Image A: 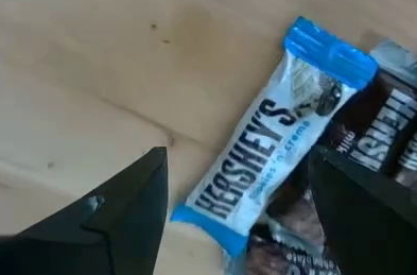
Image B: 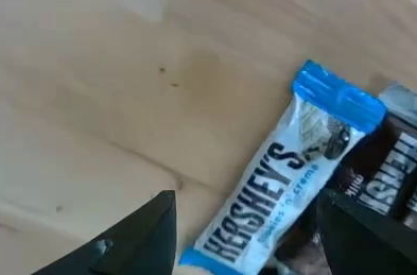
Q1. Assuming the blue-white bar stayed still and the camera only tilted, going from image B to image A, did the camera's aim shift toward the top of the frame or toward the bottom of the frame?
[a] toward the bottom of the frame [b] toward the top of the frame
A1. [a] toward the bottom of the frame

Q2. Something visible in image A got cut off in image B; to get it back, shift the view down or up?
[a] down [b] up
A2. [a] down

